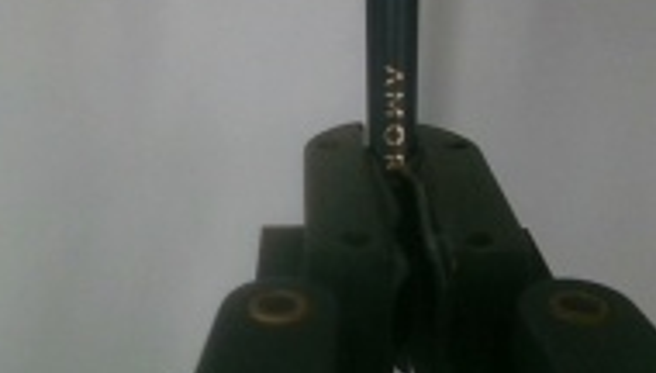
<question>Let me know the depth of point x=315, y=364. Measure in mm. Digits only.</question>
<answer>65</answer>
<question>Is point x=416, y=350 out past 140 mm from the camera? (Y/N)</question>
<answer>N</answer>
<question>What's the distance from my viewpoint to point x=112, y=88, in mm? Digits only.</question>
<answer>176</answer>
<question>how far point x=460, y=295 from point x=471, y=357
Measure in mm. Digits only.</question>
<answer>7</answer>
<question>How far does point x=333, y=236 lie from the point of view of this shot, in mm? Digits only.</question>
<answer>82</answer>
